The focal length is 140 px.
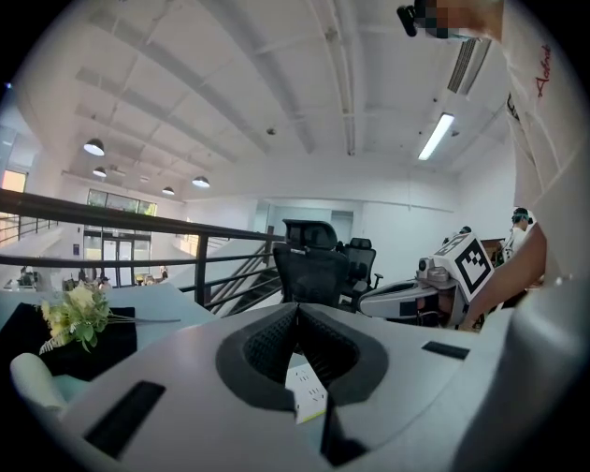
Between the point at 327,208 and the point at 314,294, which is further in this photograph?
the point at 327,208

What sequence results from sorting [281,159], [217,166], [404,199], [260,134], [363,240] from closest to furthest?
1. [363,240]
2. [404,199]
3. [260,134]
4. [281,159]
5. [217,166]

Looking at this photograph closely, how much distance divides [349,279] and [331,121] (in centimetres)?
323.0

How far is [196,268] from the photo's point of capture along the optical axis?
79.3 cm

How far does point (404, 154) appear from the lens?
274.2 cm

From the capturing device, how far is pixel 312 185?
3.650m

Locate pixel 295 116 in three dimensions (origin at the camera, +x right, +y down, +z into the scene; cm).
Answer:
(1.5, -263.1, 255.2)

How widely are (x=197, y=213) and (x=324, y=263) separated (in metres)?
6.388

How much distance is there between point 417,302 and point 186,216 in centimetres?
758.3

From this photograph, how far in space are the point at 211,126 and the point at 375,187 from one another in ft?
15.066

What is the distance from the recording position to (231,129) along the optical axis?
307.7 cm

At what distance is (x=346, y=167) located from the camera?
3.358 metres

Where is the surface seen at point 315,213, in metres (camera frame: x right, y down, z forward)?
(0.687, -0.768, 4.638)

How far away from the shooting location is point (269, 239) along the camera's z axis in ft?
5.063

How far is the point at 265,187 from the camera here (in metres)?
4.141

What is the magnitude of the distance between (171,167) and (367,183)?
268.72 inches

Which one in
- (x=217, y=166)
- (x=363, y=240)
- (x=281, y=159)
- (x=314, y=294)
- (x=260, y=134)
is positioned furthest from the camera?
(x=217, y=166)

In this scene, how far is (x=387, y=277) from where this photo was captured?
2.989 metres

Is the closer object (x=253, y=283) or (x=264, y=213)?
(x=253, y=283)

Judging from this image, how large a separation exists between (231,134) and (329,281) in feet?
14.716

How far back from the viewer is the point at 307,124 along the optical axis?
9.105ft

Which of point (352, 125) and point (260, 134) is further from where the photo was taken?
point (260, 134)

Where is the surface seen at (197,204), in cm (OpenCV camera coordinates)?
(-417.9, -133.7, 530.2)
